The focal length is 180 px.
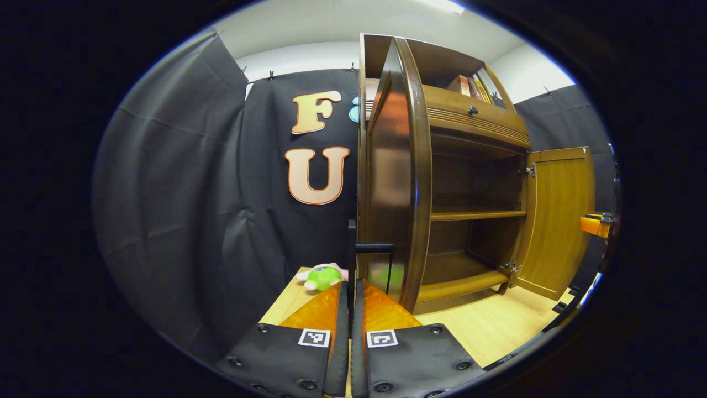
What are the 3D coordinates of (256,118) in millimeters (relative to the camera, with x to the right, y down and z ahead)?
(-557, -546, 805)

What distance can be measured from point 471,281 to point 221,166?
1170 millimetres

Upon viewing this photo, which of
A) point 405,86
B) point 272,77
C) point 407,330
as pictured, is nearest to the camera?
point 407,330

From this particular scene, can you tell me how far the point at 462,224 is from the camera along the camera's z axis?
29.60 inches

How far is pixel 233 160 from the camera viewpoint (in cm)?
72.1

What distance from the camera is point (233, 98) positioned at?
0.64m

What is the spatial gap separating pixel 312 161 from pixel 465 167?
29.67 inches

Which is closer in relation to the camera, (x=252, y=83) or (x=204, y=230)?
(x=204, y=230)

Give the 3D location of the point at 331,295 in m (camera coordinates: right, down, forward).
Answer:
(-0.015, 0.073, 0.105)

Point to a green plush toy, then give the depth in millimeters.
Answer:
(322, 276), 614 millimeters

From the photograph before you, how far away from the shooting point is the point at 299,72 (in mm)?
866

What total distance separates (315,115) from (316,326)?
100.1 centimetres

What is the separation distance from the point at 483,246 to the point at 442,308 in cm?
38.4

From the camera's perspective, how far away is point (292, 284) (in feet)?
2.09

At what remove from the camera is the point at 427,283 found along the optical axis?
53.9 cm

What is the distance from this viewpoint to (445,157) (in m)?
0.68

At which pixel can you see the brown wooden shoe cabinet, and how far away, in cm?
(469, 127), 34.4 cm

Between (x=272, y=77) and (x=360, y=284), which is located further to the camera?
(x=272, y=77)

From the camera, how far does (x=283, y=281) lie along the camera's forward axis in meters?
0.92

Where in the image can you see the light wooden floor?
[491,326]
